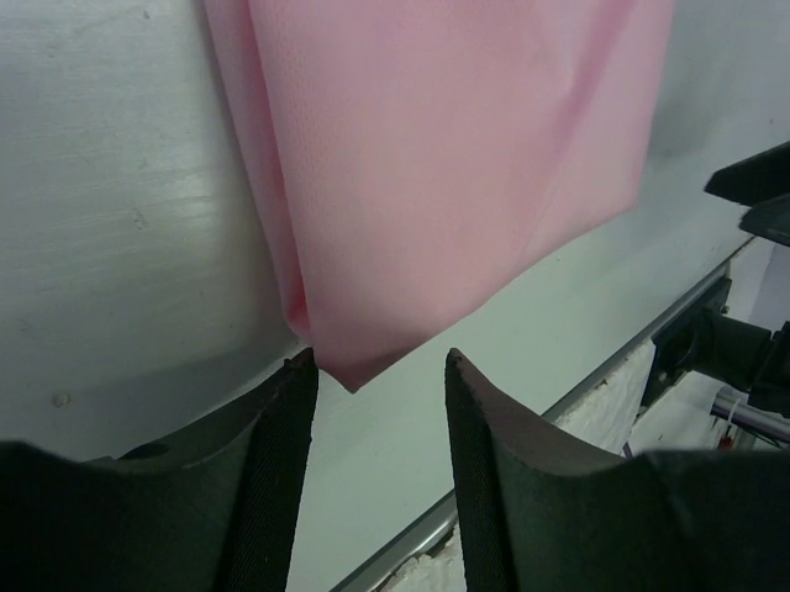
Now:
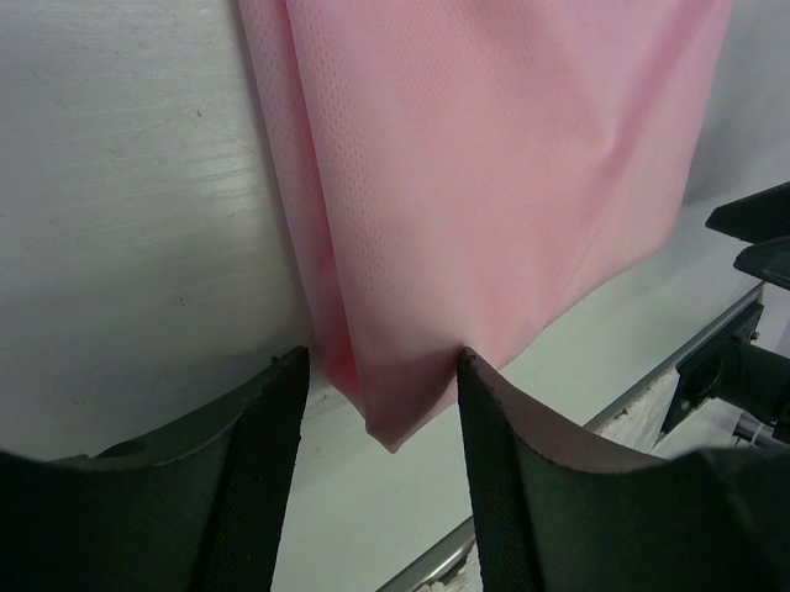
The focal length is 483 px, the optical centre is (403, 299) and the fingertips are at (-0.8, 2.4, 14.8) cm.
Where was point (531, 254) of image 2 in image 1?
[498, 195]
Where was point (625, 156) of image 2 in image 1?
[586, 97]
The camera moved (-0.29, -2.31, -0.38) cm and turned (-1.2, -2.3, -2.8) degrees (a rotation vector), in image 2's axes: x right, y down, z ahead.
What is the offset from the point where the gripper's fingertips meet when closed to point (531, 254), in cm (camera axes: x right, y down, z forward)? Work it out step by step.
Match in image 1: (498, 195)
Lens distortion: small
Corrected for the turn = (498, 195) rotated by (1.2, 2.3, 2.8) degrees = (524, 189)
Parallax in y = 189 − 254 = -65 px
Pixels from centre = 189 − 299 = -110 px
Depth = (focal length × move down − pixels from centre × move ahead) ÷ parallax = (483 × (-2.31) − (-110) × (-0.38)) ÷ (-65) = (-1115.73 − 41.8) ÷ (-65) = -1157.53 ÷ (-65) = 17.8 cm
Right of the camera = (x − centre x) × depth ÷ focal length = (531 − 403) × 17.8 ÷ 483 = 4.7 cm
Down from the camera = (y − centre y) × depth ÷ focal length = (254 − 299) × 17.8 ÷ 483 = -1.7 cm
From the fingertips = (right, down, depth) − fingertips = (4.7, -1.7, 17.8) − (-0.8, 2.4, 14.8) = (5.5, -4.1, 3.0) cm
Would the fingertips close on that exact spot? no
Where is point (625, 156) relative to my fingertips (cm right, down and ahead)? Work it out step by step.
Match in image 1: (586, 97)
Lens distortion: small
Corrected for the turn = (586, 97) rotated by (1.2, 2.3, 2.8) degrees = (621, 91)
Parallax in y = 91 − 156 = -65 px
Pixels from centre = 91 − 299 = -208 px
Depth = (focal length × move down − pixels from centre × move ahead) ÷ parallax = (483 × (-2.31) − (-208) × (-0.38)) ÷ (-65) = (-1115.73 − 79.04) ÷ (-65) = -1194.77 ÷ (-65) = 18.4 cm
Right of the camera ≈ 8.6 cm
Down from the camera ≈ -5.6 cm
From the fingertips = (right, down, depth) − fingertips = (8.6, -5.6, 18.4) − (-0.8, 2.4, 14.8) = (9.4, -8.0, 3.6) cm
Would the fingertips close on that exact spot? no
